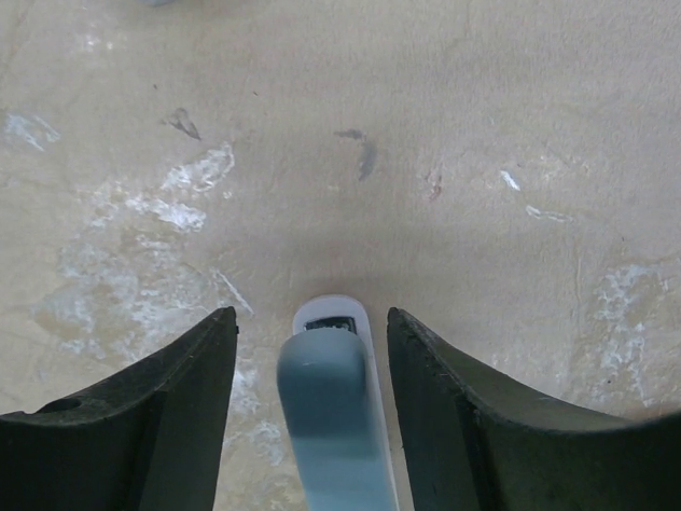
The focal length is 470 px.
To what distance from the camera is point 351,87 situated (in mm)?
175

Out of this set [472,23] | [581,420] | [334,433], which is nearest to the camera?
[581,420]

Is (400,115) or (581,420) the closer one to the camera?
(581,420)

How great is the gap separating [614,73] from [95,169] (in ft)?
0.65

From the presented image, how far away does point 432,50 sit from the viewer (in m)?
0.17

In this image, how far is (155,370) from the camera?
9.0cm

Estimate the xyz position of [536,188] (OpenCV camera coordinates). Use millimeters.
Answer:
(72, -25, 177)

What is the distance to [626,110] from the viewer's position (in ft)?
0.56

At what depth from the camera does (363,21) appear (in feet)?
0.56

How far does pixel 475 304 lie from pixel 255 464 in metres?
0.12

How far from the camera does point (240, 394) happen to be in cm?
19.6

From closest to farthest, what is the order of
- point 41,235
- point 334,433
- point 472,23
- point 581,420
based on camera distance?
point 581,420 < point 334,433 < point 472,23 < point 41,235

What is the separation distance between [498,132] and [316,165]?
0.223 ft

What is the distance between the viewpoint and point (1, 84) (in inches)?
7.20

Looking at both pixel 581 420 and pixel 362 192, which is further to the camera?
pixel 362 192

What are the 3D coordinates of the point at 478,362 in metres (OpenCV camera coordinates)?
(0.029, 0.022, 0.099)

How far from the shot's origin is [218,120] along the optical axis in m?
0.18

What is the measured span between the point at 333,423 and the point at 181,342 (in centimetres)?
5.6

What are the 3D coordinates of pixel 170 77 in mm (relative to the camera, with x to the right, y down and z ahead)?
(-66, -69, 179)

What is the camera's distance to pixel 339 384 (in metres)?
0.14

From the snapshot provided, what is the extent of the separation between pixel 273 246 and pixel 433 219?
0.06m

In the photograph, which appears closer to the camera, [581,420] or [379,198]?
[581,420]

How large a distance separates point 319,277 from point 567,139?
0.343ft
